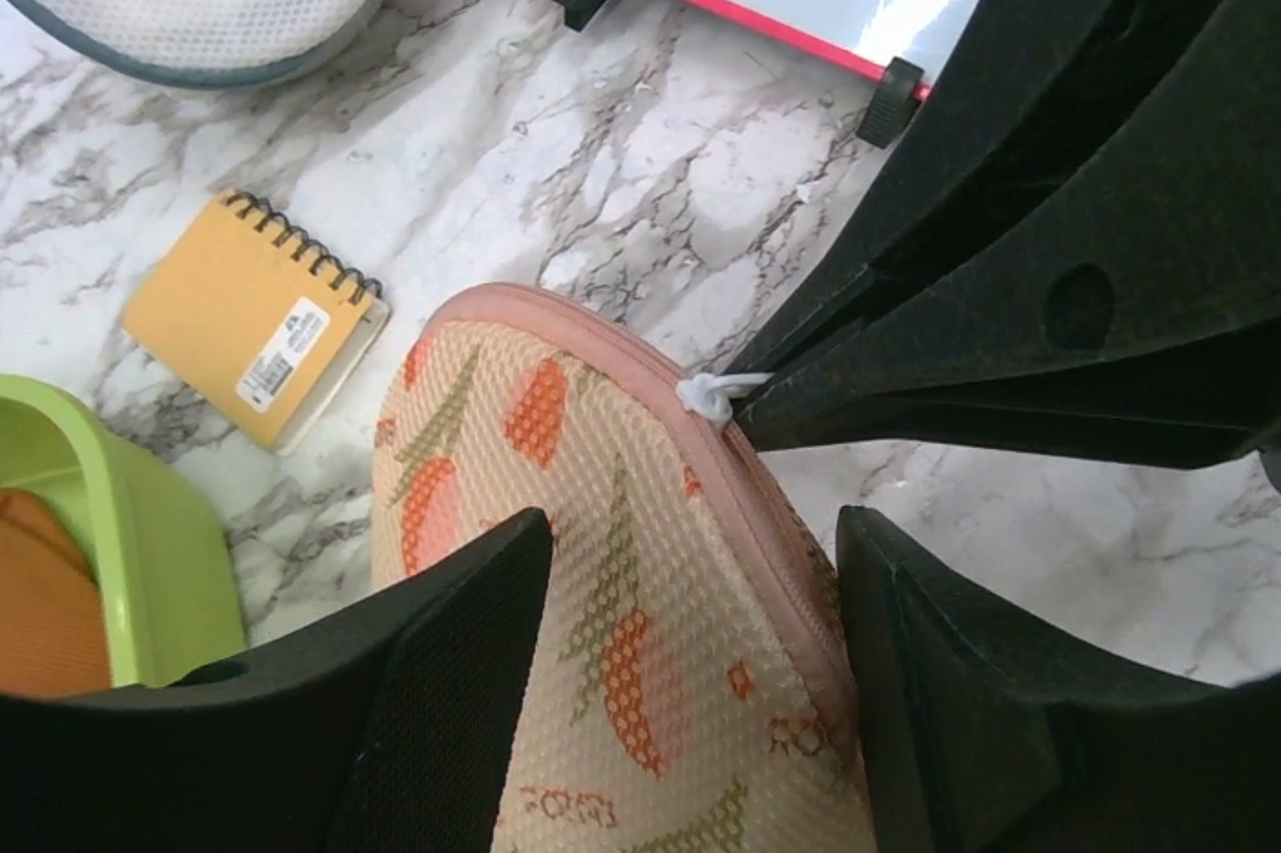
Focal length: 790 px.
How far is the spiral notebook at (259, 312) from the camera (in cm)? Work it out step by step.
Physical size ≈ 8.2 cm
Opposite edges: (197, 391), (315, 242)
Size in pixels = √((315 − 197)² + (391 − 242)²) = 190 px
Distance = focal length × physical size / size in pixels = 790 × 8.2 / 190 = 34.1 cm
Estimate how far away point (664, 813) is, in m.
0.138
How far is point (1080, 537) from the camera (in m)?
0.282
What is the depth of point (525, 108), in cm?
35.6
